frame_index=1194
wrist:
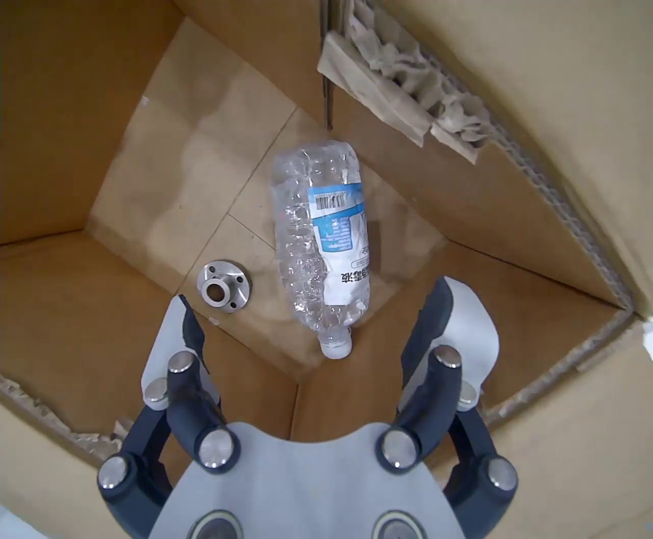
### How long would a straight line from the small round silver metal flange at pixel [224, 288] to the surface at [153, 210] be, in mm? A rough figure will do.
105 millimetres

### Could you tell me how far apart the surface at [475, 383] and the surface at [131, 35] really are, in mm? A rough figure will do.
288 millimetres

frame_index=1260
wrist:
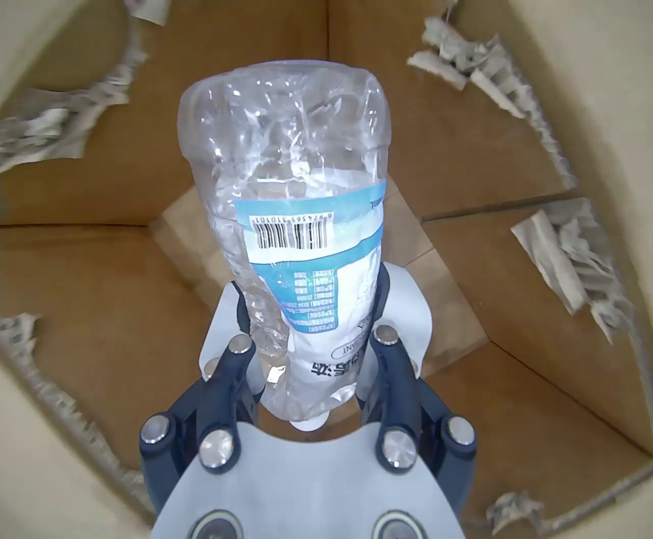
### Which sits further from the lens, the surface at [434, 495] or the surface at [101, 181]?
The surface at [101, 181]

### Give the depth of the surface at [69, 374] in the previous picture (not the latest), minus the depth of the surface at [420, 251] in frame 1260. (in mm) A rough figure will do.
-88 millimetres

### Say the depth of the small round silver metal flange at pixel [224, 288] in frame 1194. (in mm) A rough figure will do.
244 millimetres

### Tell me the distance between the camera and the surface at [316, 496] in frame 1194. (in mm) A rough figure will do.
50 millimetres

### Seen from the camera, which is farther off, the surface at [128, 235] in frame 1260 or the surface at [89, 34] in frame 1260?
The surface at [128, 235] in frame 1260

